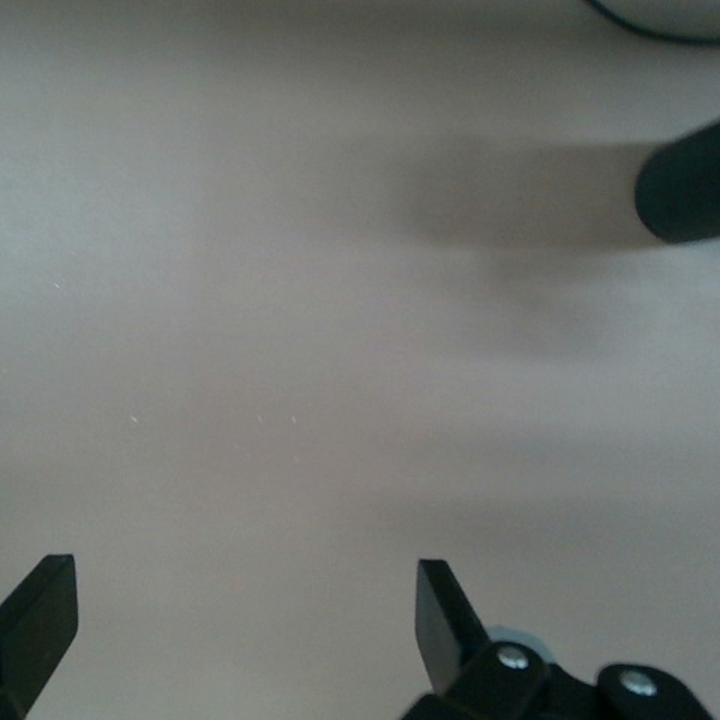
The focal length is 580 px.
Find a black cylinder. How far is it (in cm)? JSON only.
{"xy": [701, 186], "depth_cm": 42.9}
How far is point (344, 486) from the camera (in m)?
0.56
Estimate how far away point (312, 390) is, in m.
0.55
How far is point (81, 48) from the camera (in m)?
0.52
